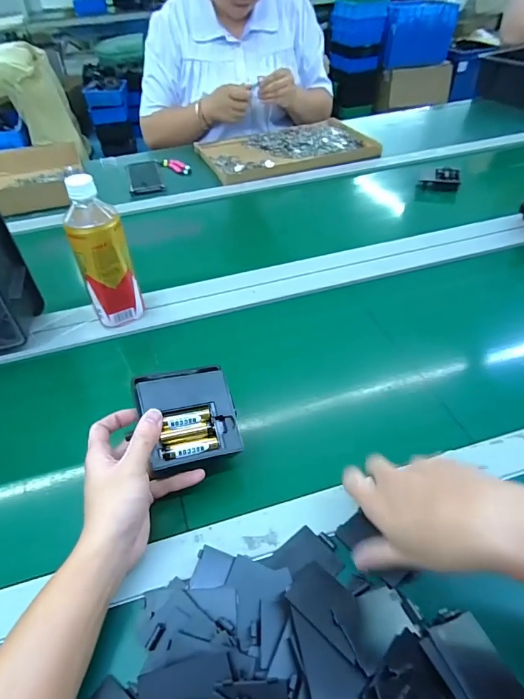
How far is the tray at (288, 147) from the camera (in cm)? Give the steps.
Edge pixels: (209, 167), (372, 138)
Physical span ≈ 40.1 cm
Span in pixels = √((372 − 209)² + (167 − 138)²) = 166 px
Focal length ≈ 410 px
Distance = focal length × physical span / span in pixels = 410 × 40.1 / 166 = 99.0 cm
